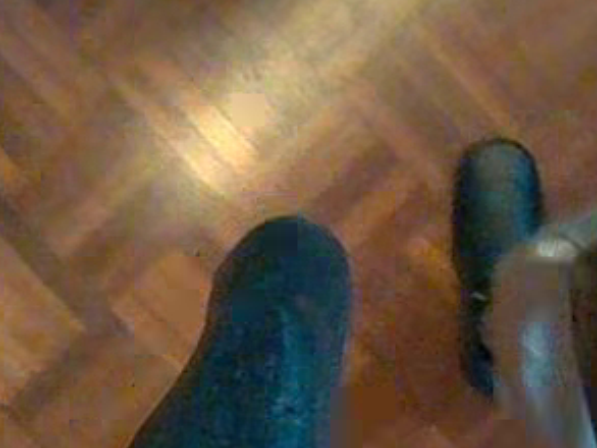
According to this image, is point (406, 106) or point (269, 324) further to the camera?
point (406, 106)

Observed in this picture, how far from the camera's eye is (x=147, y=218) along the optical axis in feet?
2.231

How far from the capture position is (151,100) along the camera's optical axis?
677 millimetres

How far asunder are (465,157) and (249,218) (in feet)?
0.582

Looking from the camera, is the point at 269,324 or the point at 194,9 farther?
the point at 194,9

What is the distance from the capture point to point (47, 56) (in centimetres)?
69.2

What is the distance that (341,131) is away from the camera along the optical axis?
652mm

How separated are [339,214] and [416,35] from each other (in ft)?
0.503

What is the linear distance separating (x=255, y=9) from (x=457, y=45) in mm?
162

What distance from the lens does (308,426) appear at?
6.5 cm

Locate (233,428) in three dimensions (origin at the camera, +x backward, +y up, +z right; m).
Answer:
(-0.062, -0.015, -0.005)

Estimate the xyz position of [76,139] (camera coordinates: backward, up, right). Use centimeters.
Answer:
(-69.2, 6.8, -17.8)

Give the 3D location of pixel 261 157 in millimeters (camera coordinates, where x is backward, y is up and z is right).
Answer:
(-665, 52, -29)

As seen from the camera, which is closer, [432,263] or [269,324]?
[269,324]

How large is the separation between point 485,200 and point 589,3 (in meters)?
0.178

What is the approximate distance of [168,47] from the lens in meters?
0.676

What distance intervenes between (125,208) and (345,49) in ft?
0.712

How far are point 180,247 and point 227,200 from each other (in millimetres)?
54

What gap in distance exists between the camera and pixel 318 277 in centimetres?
8.7

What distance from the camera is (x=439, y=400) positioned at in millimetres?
651

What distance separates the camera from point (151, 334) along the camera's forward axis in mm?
687
